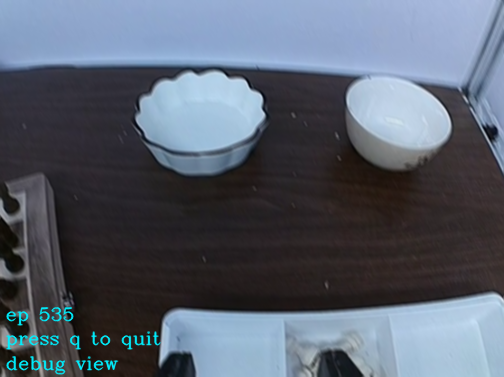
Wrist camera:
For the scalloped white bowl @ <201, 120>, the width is 13cm.
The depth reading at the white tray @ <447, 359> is 26cm.
